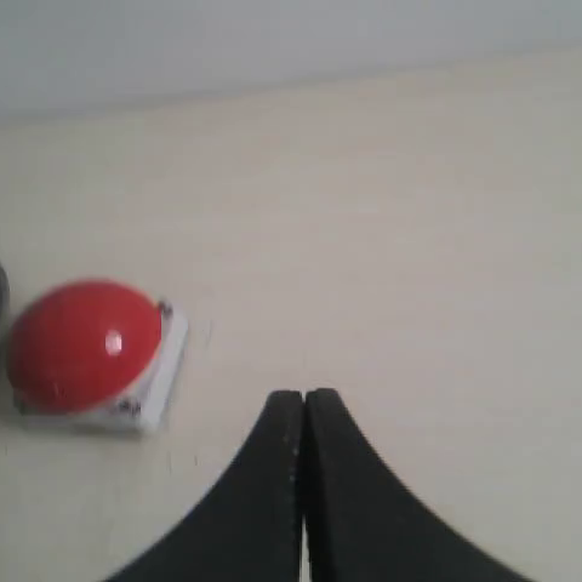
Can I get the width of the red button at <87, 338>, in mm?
83 mm
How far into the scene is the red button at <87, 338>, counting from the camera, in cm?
32.3 cm
